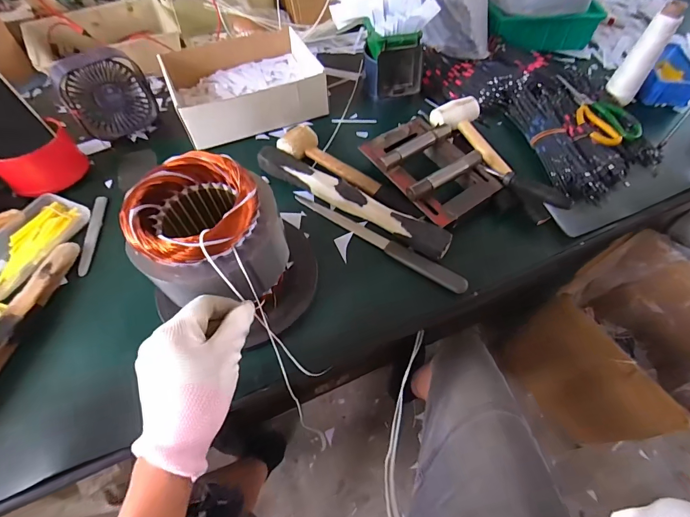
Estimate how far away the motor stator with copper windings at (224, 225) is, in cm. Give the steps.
Endpoints: (120, 227), (284, 227)
True span ≈ 18.2 cm
Span in the image = 284 - 120 = 164 px
Focal length ≈ 360 px
Distance from the camera = focal length * true span / span in the image = 360 * 18.2 / 164 = 40.0 cm
